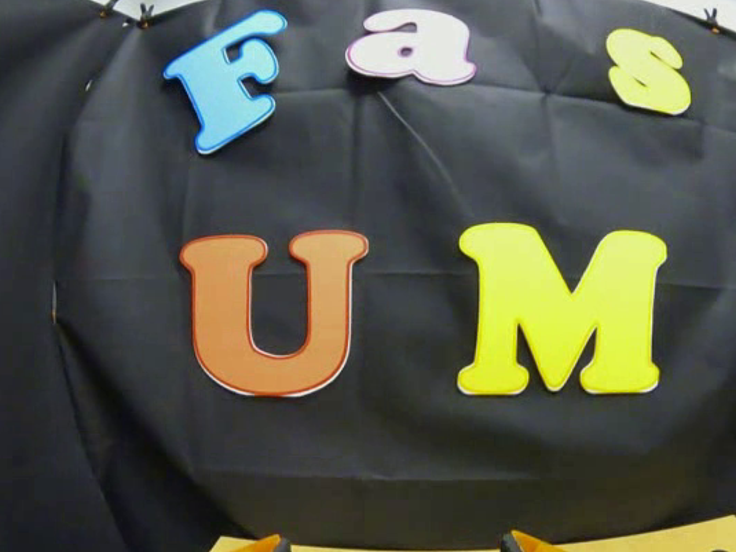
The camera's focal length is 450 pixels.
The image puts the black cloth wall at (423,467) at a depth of 629 mm.
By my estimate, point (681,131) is 633 mm from the camera.
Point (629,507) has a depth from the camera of 578 mm.
